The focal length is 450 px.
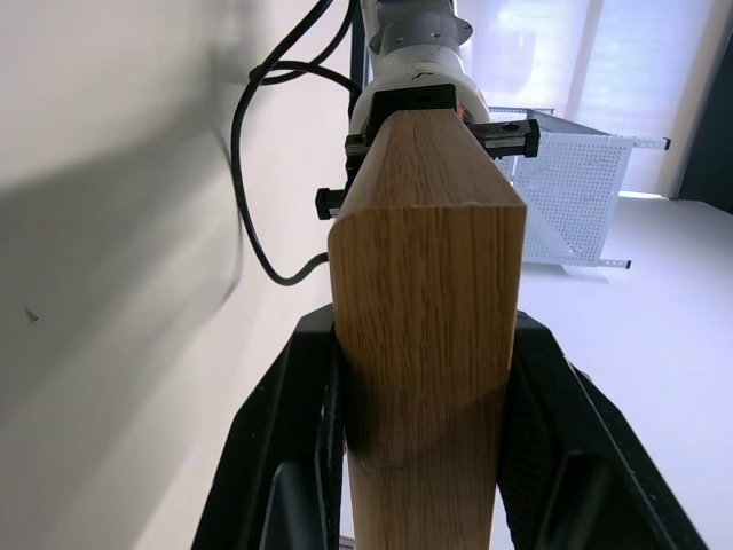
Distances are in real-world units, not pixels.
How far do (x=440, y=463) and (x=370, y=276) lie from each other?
3.6 cm

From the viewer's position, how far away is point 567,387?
0.064 m

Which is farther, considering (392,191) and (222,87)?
(222,87)

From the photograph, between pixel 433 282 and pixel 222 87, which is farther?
pixel 222 87

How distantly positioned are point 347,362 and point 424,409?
0.015 meters

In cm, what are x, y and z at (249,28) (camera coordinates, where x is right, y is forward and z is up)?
(-8.3, 33.3, 18.3)

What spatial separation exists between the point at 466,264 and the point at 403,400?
0.025 meters

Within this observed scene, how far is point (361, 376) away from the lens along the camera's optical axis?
0.072 meters

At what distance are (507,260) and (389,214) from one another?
1.8 centimetres

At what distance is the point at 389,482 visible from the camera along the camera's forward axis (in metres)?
0.081

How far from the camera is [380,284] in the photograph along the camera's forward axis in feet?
0.218

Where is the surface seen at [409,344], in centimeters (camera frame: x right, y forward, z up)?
(0.7, 6.9, -1.1)

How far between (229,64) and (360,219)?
0.969ft

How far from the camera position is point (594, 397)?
63 millimetres

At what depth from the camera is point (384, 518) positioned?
0.278 ft

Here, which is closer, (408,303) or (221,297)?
(408,303)

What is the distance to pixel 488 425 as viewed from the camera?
73 millimetres

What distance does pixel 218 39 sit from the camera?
29.1cm

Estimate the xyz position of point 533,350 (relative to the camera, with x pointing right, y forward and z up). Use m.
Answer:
(0.028, 0.072, -0.012)

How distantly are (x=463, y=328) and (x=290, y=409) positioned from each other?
0.091 feet

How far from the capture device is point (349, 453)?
8.2cm
